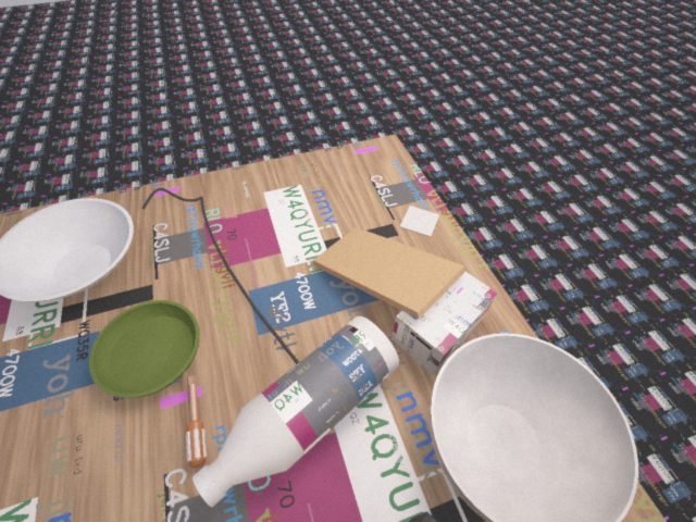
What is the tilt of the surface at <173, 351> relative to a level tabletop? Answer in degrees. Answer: 0°.
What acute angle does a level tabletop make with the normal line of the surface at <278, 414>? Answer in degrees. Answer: 86°.
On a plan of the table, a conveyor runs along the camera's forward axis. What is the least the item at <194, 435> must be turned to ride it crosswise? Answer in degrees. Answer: 73°.
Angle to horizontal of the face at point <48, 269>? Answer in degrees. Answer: 37°.
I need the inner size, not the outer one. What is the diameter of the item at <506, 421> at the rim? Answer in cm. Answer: 16.2cm.
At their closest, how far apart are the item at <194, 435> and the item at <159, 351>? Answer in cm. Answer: 0.6cm.
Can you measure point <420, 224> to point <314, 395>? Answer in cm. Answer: 30.3cm.
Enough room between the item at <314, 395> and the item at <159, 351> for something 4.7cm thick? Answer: Yes.
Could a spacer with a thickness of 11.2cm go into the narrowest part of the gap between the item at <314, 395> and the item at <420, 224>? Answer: Yes.
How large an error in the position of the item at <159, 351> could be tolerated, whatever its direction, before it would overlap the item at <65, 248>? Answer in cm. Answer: 4.5cm.
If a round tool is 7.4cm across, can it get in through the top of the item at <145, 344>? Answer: Yes.
